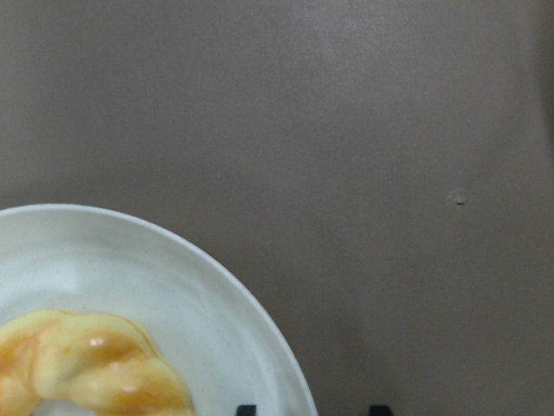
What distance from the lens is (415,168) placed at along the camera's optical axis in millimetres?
165

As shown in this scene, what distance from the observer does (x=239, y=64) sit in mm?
172

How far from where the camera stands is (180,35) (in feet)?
0.57

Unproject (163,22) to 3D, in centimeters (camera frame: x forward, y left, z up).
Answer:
(17.6, 5.1, 8.1)

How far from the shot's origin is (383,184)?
0.542ft

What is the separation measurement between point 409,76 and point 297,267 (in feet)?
0.30

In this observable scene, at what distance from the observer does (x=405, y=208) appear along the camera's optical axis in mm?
164

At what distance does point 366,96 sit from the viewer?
16.7 cm

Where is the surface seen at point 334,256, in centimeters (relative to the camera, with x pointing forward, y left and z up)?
(16.6, -2.3, -2.1)

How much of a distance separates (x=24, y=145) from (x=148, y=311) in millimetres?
94

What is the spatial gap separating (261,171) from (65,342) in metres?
0.10

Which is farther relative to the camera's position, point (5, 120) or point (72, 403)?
point (5, 120)

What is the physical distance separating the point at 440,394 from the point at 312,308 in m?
0.06

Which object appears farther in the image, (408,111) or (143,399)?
(408,111)

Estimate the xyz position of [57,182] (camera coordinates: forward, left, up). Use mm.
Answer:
(177, 97, 11)

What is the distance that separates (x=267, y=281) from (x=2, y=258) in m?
0.11

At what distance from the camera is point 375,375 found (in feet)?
0.53

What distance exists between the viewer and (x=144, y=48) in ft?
0.58

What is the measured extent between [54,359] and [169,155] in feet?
0.29

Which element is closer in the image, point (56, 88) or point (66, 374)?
point (66, 374)

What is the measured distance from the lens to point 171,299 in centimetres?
16.1
